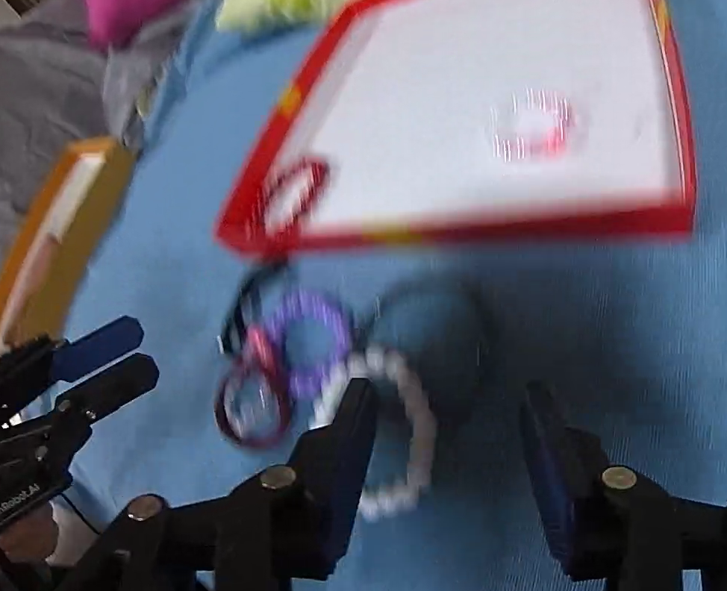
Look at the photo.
what depth is pixel (288, 51) at 18.2 inches
Report the depth value at pixel (325, 377). 8.3 inches
Is pixel (616, 558) nearer than 1.5 inches to the camera or not? (yes/no) no
How far is pixel (714, 89) from me, looking through this camera? 6.2 inches
What's the depth of pixel (654, 122) in this frame? 6.6 inches
Pixel (616, 558) to pixel (325, 377), how far? 6.3 inches
